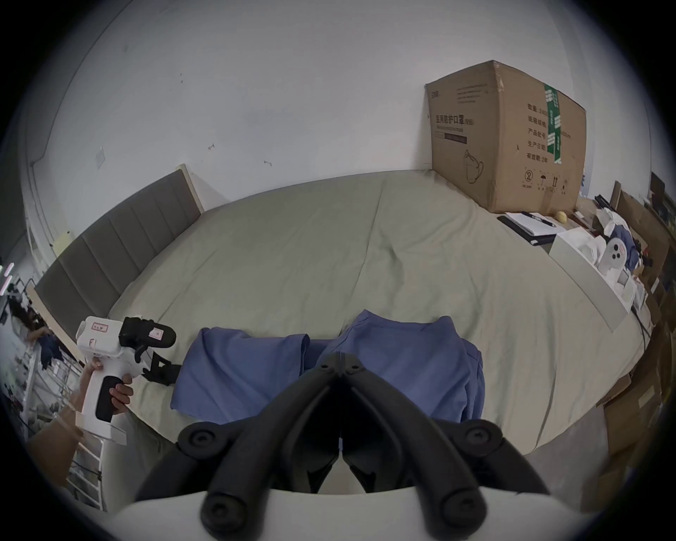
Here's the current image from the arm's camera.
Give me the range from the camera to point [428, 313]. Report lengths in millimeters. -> Roughly 292 mm.
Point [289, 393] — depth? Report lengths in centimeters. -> Roughly 6.9 cm.
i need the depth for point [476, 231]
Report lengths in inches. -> Roughly 17.3 in.
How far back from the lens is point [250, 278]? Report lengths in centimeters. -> Roughly 44.1 cm.
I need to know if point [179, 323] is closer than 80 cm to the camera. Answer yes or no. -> Yes.
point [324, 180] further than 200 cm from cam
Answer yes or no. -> No.
